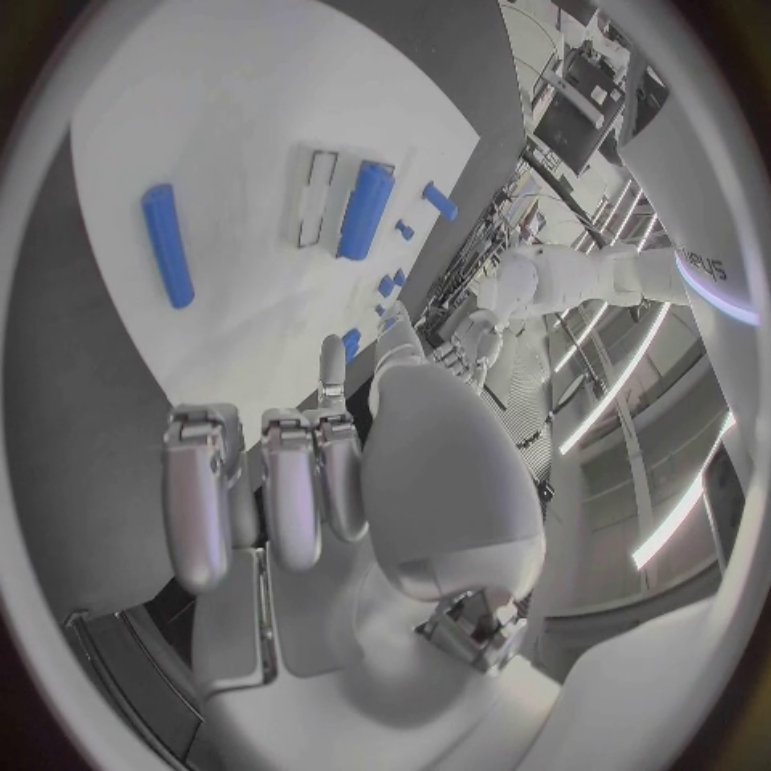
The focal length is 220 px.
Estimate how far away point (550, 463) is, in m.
1.900
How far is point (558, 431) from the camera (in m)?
2.224
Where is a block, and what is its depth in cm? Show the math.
Position in the image: (363, 211)
Opposite edges: (347, 257), (381, 164)
Apparent span = sqrt((381 - 347)^2 + (257 - 164)^2) = 99 px
Actual span: about 6.3 cm
Distance from the camera = focal length * actual span / apparent span = 220 * 6.3 / 99 = 14.0 cm
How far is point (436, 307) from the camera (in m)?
0.903
